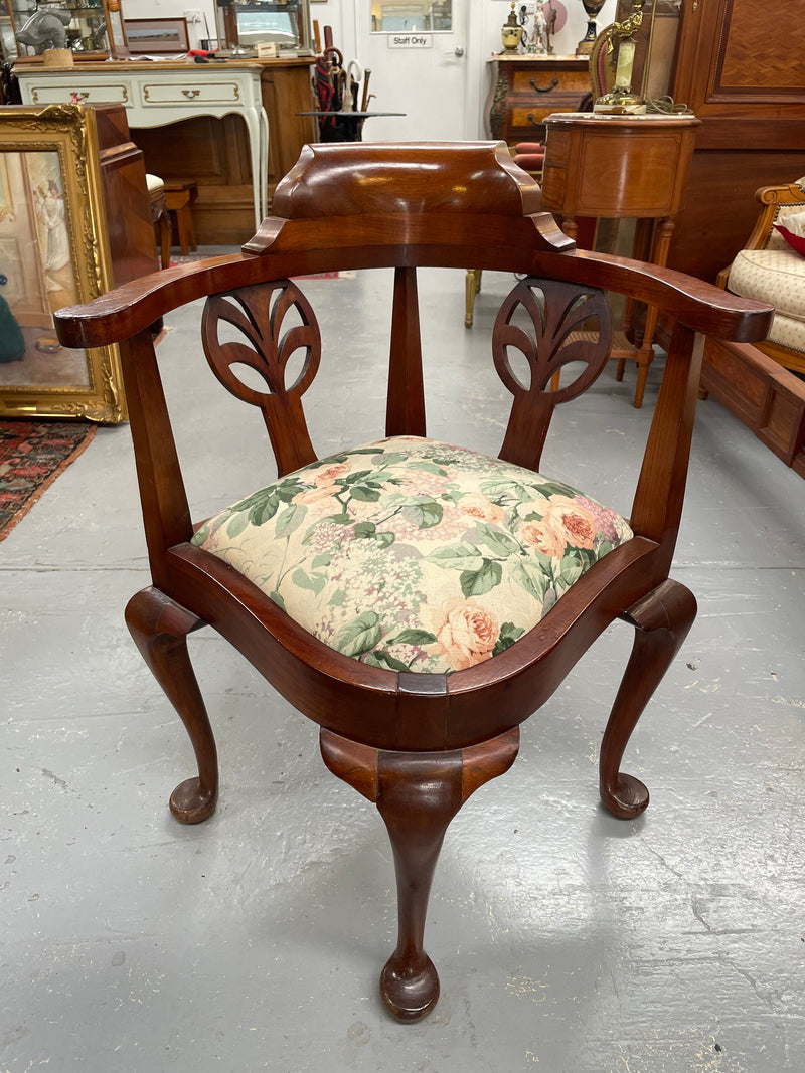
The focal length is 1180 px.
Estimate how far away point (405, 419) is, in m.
1.790
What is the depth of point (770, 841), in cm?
169.9
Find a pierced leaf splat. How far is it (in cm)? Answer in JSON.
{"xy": [545, 355], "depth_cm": 163.1}
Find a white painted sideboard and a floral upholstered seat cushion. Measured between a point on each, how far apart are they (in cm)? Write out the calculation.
White painted sideboard: pixel (164, 99), depth: about 491.4 cm
Floral upholstered seat cushion: pixel (416, 549), depth: about 136.4 cm
Difference across the image: about 209.8 cm
Depth difference = 491.4 - 136.4 = 355.0 cm
Total distance = sqrt(difference across the image^2 + depth difference^2) = sqrt(209.8^2 + 355.0^2) = 412.4 cm
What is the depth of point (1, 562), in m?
2.408
